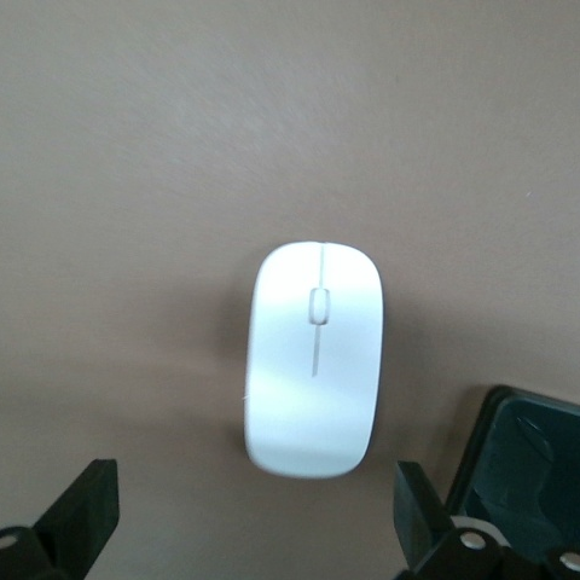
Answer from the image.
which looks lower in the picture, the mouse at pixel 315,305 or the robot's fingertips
The robot's fingertips
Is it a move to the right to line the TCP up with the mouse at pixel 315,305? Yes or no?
Yes
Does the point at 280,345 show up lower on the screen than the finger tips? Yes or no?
No
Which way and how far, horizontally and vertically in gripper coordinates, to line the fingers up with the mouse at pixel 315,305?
23 millimeters right; 54 millimeters up
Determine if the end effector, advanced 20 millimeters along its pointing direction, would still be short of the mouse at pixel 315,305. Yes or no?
Yes
